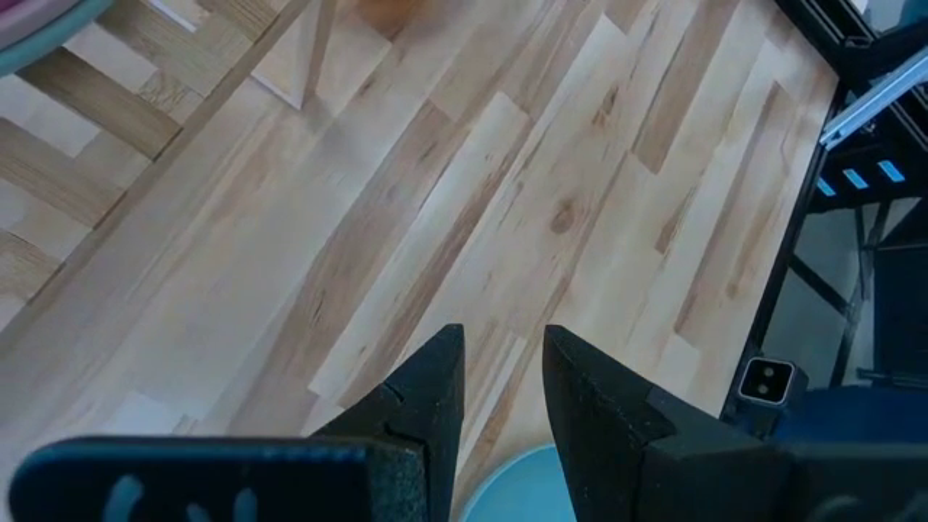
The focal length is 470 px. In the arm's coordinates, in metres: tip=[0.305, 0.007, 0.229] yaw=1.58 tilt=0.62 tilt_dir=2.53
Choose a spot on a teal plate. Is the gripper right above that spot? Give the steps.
Teal plate: at (55, 34)
Where the gripper would land: (351, 338)
Error right in the picture ≈ -0.108 m
Error up in the picture ≈ 0.081 m
Picture right, in the arm's axes = (cos(yaw), sin(yaw)) = (cos(1.58), sin(1.58)) = (-0.009, 1.000)
Picture up, in the arm's axes = (-sin(yaw), cos(yaw)) = (-1.000, -0.009)
Move = error right · picture right + error up · picture up = -0.108 · (-0.009, 1.000) + 0.081 · (-1.000, -0.009) = (-0.080, -0.109) m
Target = tip + move = (0.305, 0.007) + (-0.080, -0.109) = (0.225, -0.102) m
Length of the move = √((-0.080)² + (-0.109)²) = 0.135 m
Lined up (within 0.02 m)? 0.135 ≥ 0.02, so no
